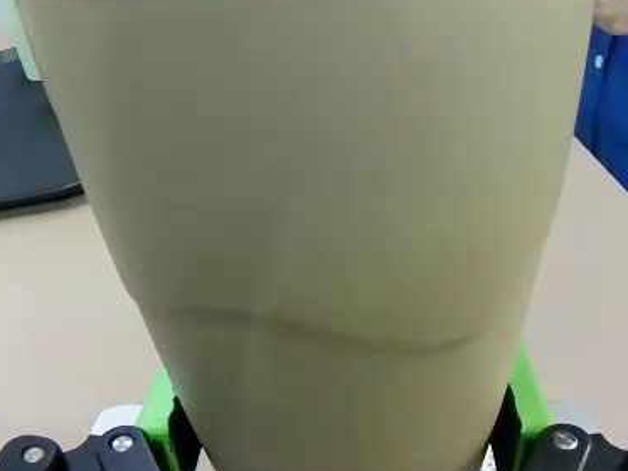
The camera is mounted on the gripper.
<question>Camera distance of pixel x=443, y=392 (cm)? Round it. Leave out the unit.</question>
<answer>9</answer>
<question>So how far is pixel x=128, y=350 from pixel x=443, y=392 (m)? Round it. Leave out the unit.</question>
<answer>0.21</answer>
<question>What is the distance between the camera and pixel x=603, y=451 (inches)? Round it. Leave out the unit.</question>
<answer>4</answer>
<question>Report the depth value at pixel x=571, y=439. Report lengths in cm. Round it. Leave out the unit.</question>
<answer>9</answer>
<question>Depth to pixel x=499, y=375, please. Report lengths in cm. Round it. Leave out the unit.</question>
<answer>10</answer>
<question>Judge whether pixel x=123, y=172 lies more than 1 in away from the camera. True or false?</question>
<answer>True.</answer>
